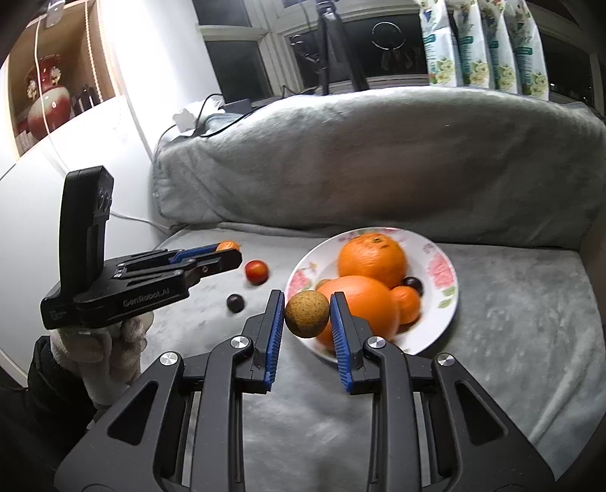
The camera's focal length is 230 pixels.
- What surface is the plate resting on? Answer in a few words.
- A grey cloth-covered seat
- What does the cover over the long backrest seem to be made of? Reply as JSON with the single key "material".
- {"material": "fabric"}
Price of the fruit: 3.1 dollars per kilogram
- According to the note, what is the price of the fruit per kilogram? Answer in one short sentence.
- The fruit costs 3.1 dollars per kilogram.
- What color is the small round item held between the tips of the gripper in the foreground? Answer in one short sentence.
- The round item is brown.
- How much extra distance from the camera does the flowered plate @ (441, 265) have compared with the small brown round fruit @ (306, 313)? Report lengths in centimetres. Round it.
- 11 centimeters
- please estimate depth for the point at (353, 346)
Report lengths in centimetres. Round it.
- 7 centimeters
